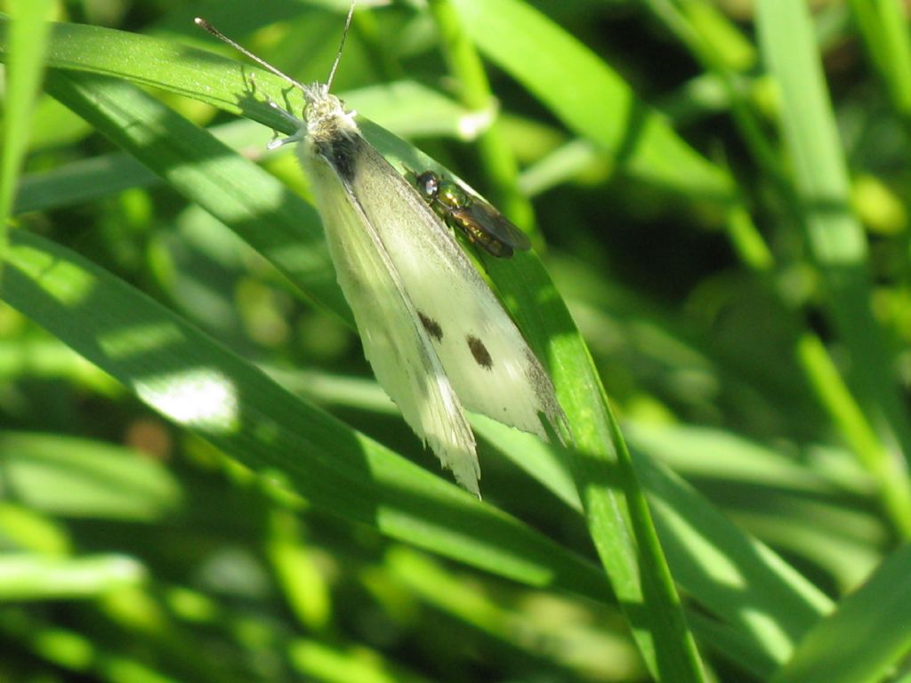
Q1. What's the spatial distance between the white butterfly seen at <415, 291> and the surface at <76, 52>?
[1] 5 cm
[2] 3 cm
[3] 1 cm
A1. 2

Q2. Is the distance from the camera to the metallic green fly greater than the distance to the surface at <508, 190>?
[1] No
[2] Yes
A2. 1

Q3. In this image, is the white butterfly over 15 cm away from the camera?
[1] Yes
[2] No
A3. 2

